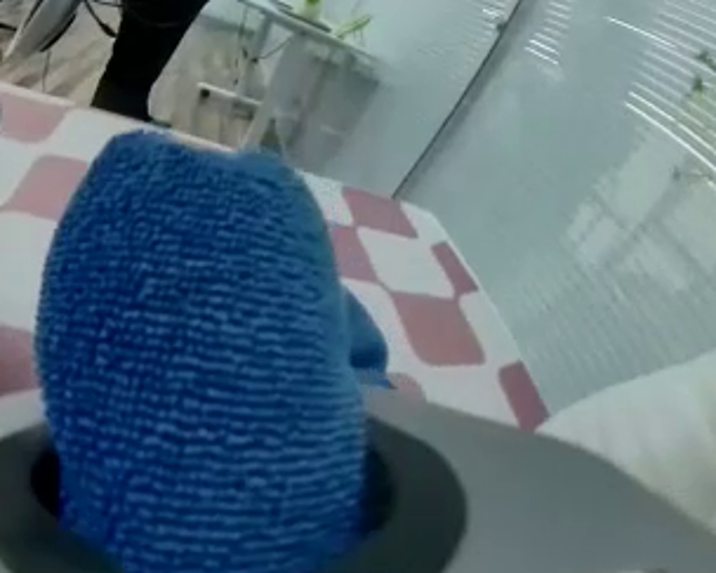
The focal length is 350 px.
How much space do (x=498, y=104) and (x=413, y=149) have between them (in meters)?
0.30

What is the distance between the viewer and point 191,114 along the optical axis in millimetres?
1804

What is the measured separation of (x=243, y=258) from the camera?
6.0cm

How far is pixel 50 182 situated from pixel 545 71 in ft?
3.15

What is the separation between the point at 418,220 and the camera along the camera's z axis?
15.89 inches

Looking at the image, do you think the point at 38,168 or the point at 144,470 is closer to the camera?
the point at 144,470

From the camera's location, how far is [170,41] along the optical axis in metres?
0.81

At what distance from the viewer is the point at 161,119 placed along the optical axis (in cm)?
161.1

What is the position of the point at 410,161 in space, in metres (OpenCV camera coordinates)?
(0.178, -0.374, 1.098)

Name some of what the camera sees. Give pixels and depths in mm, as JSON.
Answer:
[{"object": "cloth", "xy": [196, 354], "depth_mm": 54}]

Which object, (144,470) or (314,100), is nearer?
(144,470)

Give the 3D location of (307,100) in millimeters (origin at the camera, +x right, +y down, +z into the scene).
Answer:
(-234, -1035, 1824)

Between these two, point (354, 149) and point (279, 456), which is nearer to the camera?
point (279, 456)

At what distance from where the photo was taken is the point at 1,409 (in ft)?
0.18

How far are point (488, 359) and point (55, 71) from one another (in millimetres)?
2383

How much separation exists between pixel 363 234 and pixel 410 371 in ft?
0.42

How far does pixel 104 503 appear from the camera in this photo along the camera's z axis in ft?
0.16

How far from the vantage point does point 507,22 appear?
2.653 feet
